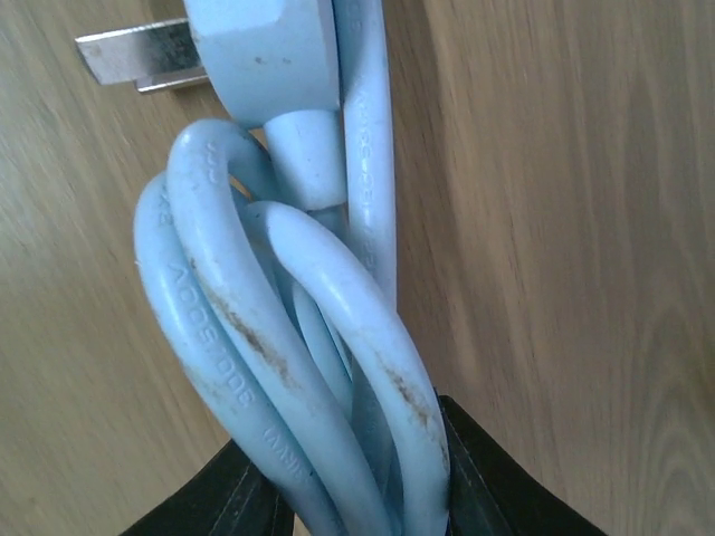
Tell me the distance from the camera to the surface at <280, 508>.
~6.9 centimeters
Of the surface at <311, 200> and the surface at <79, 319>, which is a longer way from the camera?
The surface at <79, 319>
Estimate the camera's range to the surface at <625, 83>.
~9.4 centimeters
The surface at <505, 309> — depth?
~10.2 centimeters
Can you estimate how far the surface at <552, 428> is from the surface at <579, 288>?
~3.8 centimeters
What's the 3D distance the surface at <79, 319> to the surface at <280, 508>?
~5.4 centimeters
